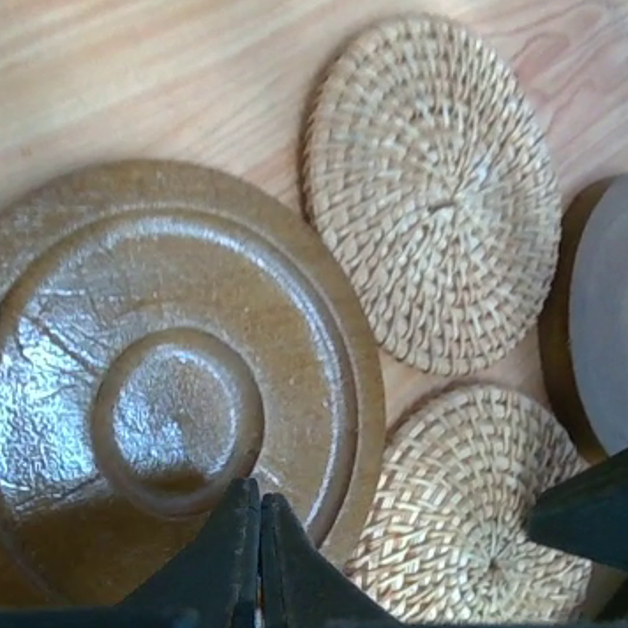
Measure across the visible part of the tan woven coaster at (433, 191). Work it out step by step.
Real size ~ 9.9 cm
Edge pixels: (358, 38), (512, 346)
Size in the image = sqrt((512 - 358)**2 + (346 - 38)**2) = 344 px
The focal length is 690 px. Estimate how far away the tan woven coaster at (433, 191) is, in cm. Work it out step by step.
Distance = focal length * real size / size in the image = 690 * 9.9 / 344 = 19.9 cm
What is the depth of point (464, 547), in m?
0.21
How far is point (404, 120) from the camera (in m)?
0.18
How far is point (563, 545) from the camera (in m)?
0.20
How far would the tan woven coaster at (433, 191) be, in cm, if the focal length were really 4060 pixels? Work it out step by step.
Distance = focal length * real size / size in the image = 4060 * 9.9 / 344 = 116.8 cm
